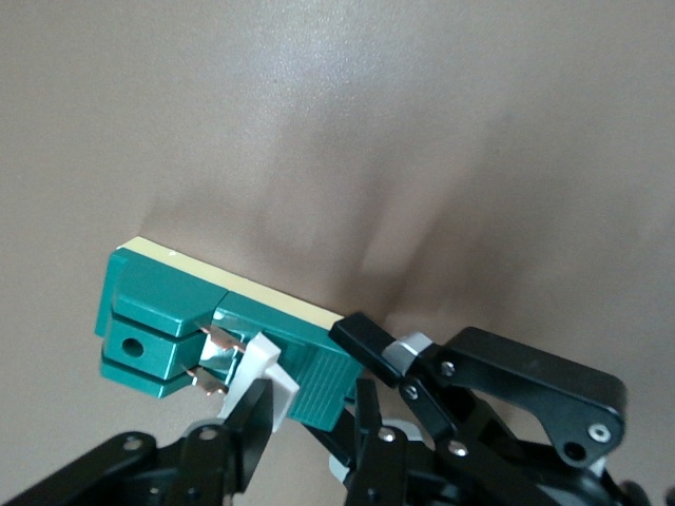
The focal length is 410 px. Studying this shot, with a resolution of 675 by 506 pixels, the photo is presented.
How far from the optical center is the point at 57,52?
0.17 meters

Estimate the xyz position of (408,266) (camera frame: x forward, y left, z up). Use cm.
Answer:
(18.5, -3.1, -0.5)

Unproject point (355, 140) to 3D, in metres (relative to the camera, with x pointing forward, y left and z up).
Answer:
(0.170, -0.007, 0.048)

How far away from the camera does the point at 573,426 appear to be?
12.1 centimetres

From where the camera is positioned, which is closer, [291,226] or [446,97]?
[446,97]

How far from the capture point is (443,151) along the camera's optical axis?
16.9 cm

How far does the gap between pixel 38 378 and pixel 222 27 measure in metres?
0.21

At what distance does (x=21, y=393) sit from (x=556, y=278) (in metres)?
0.28

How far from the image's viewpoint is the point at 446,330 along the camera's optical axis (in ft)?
0.63

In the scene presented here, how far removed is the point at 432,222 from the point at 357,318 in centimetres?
5.4

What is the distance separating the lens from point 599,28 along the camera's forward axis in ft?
0.49

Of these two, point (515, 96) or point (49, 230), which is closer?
point (515, 96)

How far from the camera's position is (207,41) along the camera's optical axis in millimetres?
163

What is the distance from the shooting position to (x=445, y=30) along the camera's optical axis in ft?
0.51

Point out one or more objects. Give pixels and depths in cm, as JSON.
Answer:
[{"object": "switch", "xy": [159, 307], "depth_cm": 15.5}]

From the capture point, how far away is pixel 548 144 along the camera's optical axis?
0.539 ft

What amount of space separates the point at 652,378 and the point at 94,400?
0.29 meters
